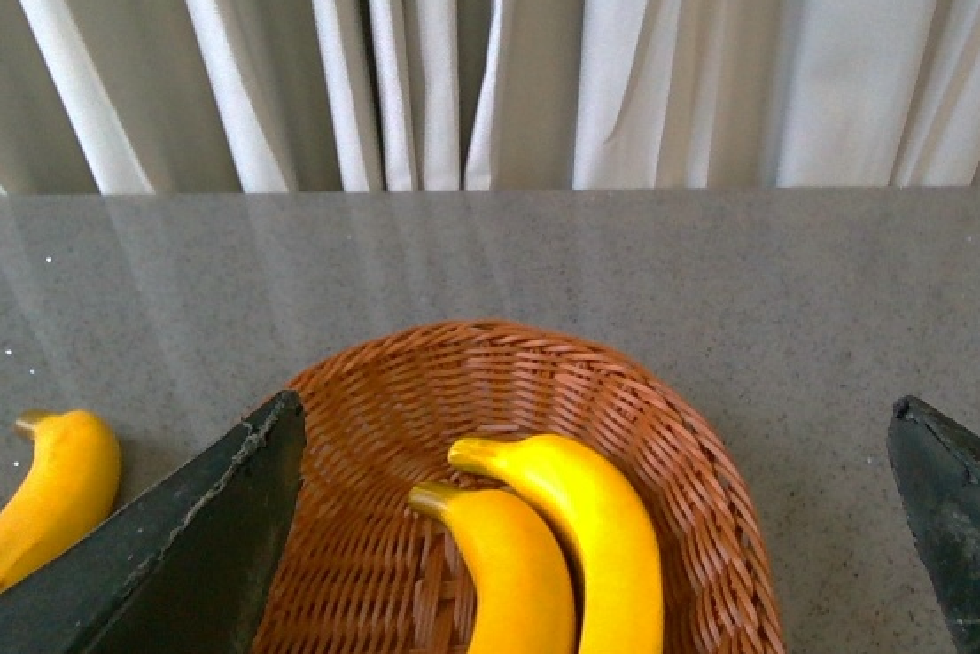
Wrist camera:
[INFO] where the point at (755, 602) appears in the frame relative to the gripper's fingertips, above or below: below
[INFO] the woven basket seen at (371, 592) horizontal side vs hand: left
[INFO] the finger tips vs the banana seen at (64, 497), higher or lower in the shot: higher
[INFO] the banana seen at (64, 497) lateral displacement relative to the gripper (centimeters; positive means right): -23.5
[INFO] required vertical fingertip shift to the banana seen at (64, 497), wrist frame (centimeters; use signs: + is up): -19.7
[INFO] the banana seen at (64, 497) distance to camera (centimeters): 33.3
